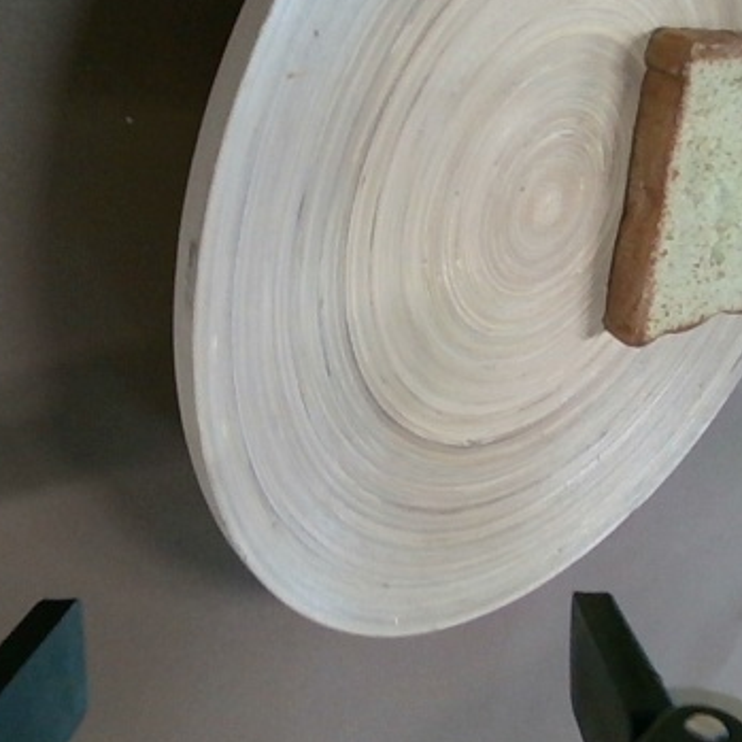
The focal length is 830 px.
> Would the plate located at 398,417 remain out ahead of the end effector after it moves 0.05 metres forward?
yes
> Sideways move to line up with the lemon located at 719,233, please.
not in view
